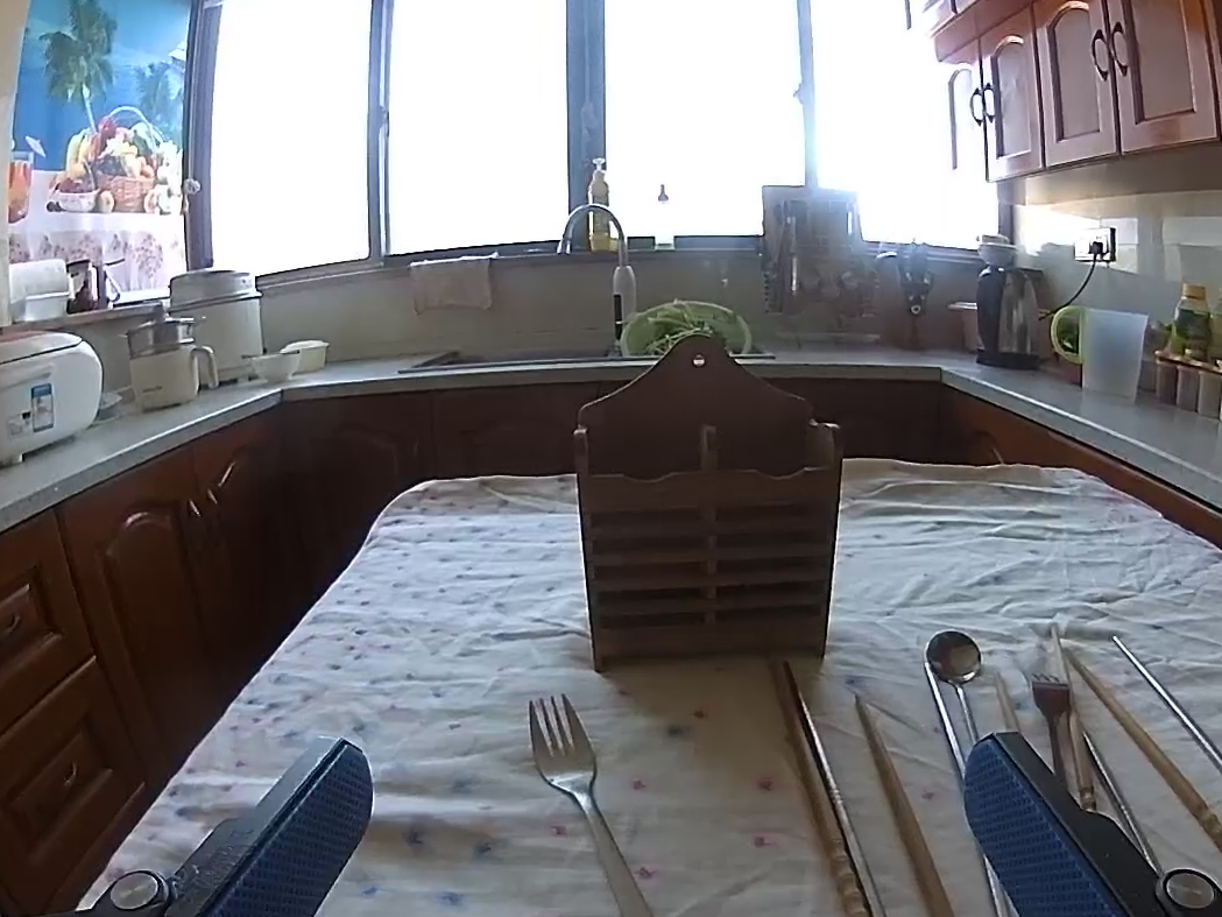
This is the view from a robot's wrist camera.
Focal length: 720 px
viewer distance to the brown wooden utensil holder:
0.395 meters
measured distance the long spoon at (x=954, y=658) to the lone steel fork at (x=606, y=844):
0.234 meters
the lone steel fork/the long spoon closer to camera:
The lone steel fork
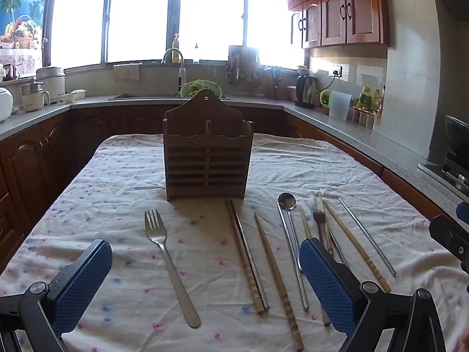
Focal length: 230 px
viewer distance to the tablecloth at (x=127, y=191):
0.409 meters
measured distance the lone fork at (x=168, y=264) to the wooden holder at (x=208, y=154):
0.185 meters
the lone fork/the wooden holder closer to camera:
The lone fork
